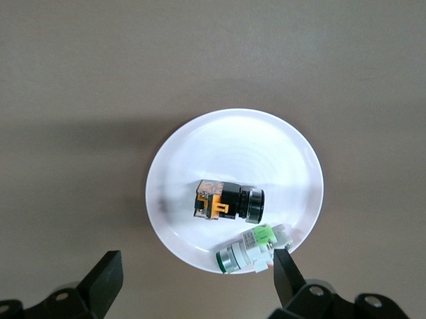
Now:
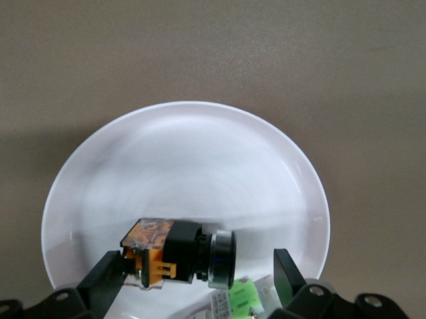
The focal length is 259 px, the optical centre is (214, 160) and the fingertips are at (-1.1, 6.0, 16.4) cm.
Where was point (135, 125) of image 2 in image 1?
[202, 122]
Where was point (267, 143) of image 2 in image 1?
[287, 136]
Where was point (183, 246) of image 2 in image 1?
[233, 195]
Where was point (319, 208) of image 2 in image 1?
[317, 181]
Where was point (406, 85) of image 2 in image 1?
[382, 104]
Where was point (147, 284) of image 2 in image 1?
[209, 216]
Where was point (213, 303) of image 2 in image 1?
[244, 238]
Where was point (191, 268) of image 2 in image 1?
[237, 208]
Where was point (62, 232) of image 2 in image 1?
[155, 184]
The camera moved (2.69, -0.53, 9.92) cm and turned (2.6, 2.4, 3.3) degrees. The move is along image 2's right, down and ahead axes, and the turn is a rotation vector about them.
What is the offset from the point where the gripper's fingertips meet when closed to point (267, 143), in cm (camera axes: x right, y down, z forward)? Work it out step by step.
Same point in image 1: (287, 136)
Lens distortion: small
Without the rotation = (287, 136) rotated by (-2.6, -2.4, -3.3) degrees = (274, 144)
Parallax in x = 274 - 267 = 7 px, too small to triangulate
Depth ~ 16.5 cm
Right of the camera = (x - centre x) * depth / focal length = (267 - 214) * 16.5 / 259 = 3.4 cm
Down from the camera = (y - centre y) * depth / focal length = (143 - 160) * 16.5 / 259 = -1.1 cm
From the fingertips = (right, down, depth) - fingertips = (3.4, -1.1, 16.5) - (-1.1, 6.0, 16.4) = (4.5, -7.1, 0.1) cm
If I closed now, would that point be between the fingertips? no
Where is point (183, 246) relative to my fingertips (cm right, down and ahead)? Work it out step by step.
Same point in image 1: (233, 195)
Lens distortion: small
Without the rotation = (233, 195) rotated by (-2.6, -2.4, -3.3) degrees = (225, 206)
Parallax in x = 225 - 183 = 42 px
Pixels from centre = 225 - 214 = 11 px
Depth = (focal length * move right - pixels from centre * move ahead) / parallax = (259 * 2.69 - 11 * 9.92) / 42 = (696.71 - 109.12) / 42 = 587.59 / 42 = 14.0 cm
Right of the camera = (x - centre x) * depth / focal length = (183 - 214) * 14.0 / 259 = -1.7 cm
Down from the camera = (y - centre y) * depth / focal length = (246 - 160) * 14.0 / 259 = 4.6 cm
From the fingertips = (right, down, depth) - fingertips = (-1.7, 4.6, 14.0) - (-1.1, 6.0, 16.4) = (-0.6, -1.4, -2.4) cm
If I closed now, would that point be between the fingertips? maybe
